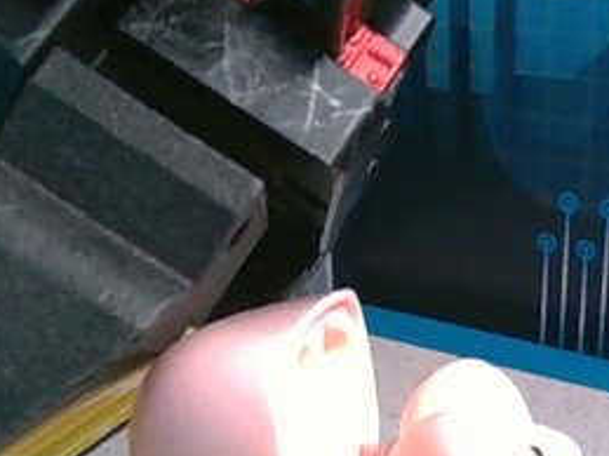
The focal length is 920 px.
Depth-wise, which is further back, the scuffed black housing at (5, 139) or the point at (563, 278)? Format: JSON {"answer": "point at (563, 278)"}
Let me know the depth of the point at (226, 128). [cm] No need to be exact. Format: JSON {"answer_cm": 8}
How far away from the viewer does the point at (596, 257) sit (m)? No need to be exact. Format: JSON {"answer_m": 0.74}
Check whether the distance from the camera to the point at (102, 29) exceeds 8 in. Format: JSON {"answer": false}
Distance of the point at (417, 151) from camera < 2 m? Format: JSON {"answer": true}
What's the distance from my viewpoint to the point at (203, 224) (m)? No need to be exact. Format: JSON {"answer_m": 0.08}
